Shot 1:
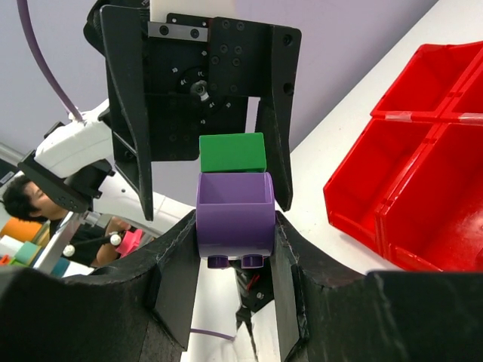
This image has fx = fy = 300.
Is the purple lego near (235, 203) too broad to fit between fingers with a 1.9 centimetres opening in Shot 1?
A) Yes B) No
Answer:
A) Yes
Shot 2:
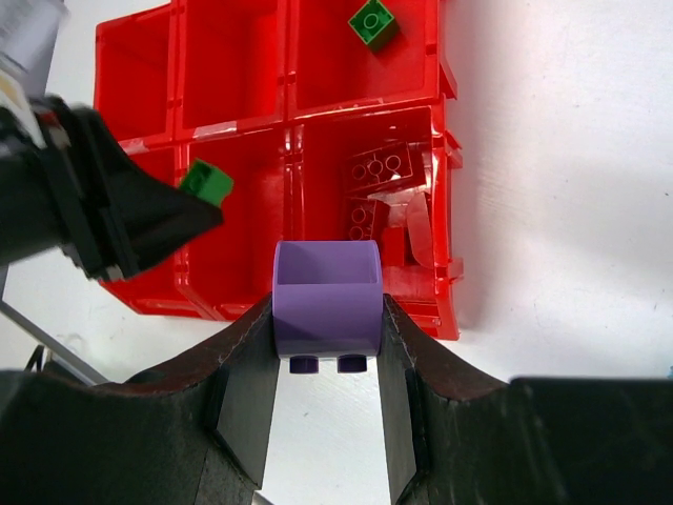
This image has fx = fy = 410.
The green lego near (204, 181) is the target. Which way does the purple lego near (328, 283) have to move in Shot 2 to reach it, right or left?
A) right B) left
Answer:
B) left
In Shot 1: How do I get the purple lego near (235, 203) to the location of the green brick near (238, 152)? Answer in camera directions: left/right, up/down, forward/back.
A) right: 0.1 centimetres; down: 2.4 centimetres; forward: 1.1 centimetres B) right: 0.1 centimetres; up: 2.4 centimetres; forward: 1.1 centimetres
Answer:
B) right: 0.1 centimetres; up: 2.4 centimetres; forward: 1.1 centimetres
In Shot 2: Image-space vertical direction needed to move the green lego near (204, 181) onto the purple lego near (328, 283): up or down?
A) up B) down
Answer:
B) down
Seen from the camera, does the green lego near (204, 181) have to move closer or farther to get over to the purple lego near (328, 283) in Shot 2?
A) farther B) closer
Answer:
B) closer
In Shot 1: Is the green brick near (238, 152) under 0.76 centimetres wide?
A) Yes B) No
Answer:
B) No
